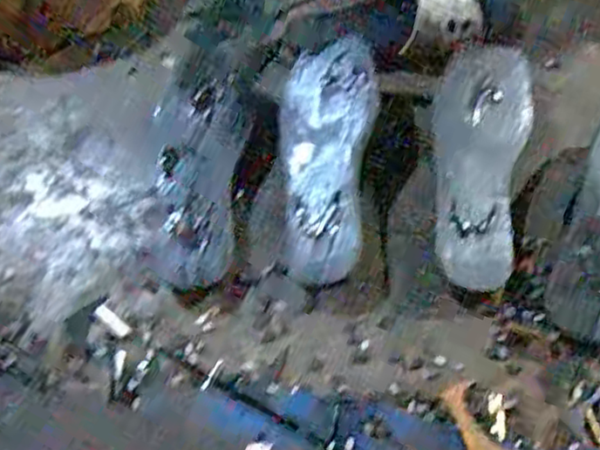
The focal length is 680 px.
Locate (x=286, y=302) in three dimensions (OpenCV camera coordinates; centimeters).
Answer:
(-1.2, 6.9, 61.5)

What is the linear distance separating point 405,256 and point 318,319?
0.315 ft

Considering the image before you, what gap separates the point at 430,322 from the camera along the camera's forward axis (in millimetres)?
593

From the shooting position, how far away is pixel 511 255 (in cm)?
60.4

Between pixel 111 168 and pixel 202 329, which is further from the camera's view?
pixel 111 168

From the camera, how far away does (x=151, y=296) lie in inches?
25.21

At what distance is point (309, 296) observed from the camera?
24.17 inches

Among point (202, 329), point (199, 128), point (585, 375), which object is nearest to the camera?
point (585, 375)

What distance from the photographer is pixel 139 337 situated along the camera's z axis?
0.62 metres

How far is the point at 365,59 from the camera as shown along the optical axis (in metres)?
0.69

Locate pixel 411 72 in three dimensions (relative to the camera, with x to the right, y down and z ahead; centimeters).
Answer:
(11.2, -15.3, 68.2)

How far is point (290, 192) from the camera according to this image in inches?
25.38

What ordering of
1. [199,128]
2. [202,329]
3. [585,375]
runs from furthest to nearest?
[199,128], [202,329], [585,375]

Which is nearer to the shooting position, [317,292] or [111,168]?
[317,292]

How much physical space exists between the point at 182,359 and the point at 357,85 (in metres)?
0.31

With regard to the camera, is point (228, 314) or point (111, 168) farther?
point (111, 168)

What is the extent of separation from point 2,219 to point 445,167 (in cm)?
43.6

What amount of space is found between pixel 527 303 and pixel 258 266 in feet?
0.79

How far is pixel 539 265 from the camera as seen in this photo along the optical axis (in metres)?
0.60

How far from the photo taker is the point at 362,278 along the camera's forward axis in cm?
61.1

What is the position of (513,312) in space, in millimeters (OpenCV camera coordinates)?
(186, 76, 588)

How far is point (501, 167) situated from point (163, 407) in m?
0.37

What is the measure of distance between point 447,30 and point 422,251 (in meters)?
0.26
